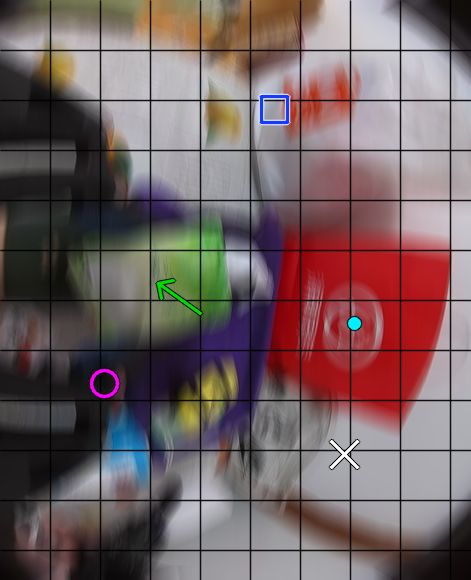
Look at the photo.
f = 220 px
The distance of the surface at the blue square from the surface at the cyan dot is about 29.8 cm.
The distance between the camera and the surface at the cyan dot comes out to 24.0 cm.
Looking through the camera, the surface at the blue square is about 21.9 cm away.
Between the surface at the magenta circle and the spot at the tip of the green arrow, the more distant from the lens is the spot at the tip of the green arrow.
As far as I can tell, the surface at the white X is 33.7 cm from the camera.
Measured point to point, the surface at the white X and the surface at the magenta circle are 54.7 cm apart.
